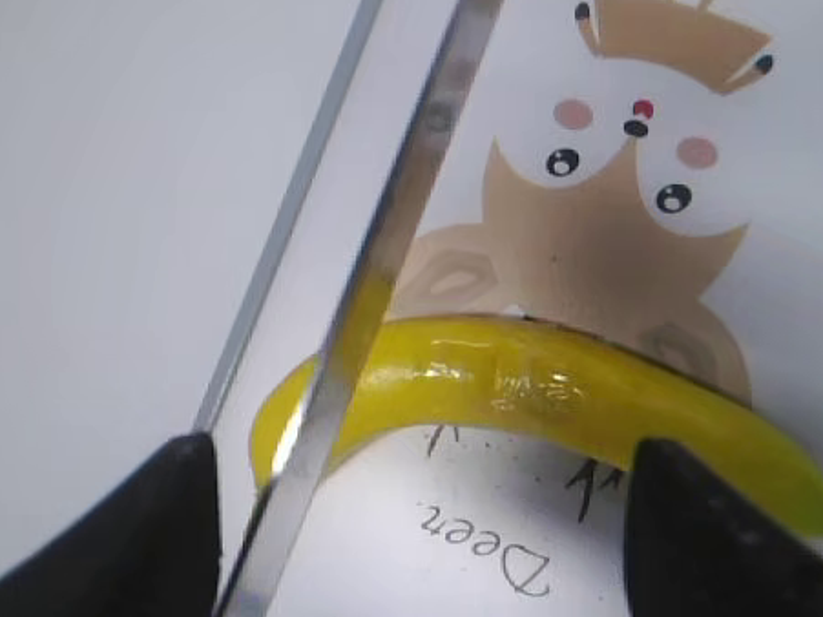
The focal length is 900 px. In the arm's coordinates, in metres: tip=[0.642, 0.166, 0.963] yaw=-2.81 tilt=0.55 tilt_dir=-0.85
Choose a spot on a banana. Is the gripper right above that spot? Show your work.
Banana: at (546, 397)
Where the gripper would land: (540, 447)
Error right in the image ≈ 0.005 m
Error up in the image ≈ 0.017 m
Image right, in the arm's axes = (cos(yaw), sin(yaw)) = (cos(-2.81), sin(-2.81)) = (-0.946, -0.326)
Image up, in the arm's axes = (-sin(yaw), cos(yaw)) = (0.326, -0.946)
Move = error right × image right + error up × image up = 0.005 × (-0.946, -0.326) + 0.017 × (0.326, -0.946) = (0.001, -0.018) m
New position = tip + move = (0.642, 0.166) + (0.001, -0.018) = (0.643, 0.148) m
Length of the move = √(0.001² + (-0.018)²) = 0.018 m
Lined up (within 0.02 m)? 0.018 < 0.02, so yes
